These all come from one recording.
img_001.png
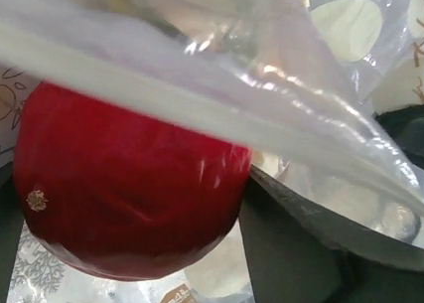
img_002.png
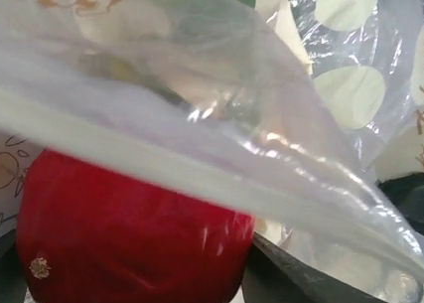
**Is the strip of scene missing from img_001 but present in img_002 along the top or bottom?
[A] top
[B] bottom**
A

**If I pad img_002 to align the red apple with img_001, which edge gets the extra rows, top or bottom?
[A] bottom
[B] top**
A

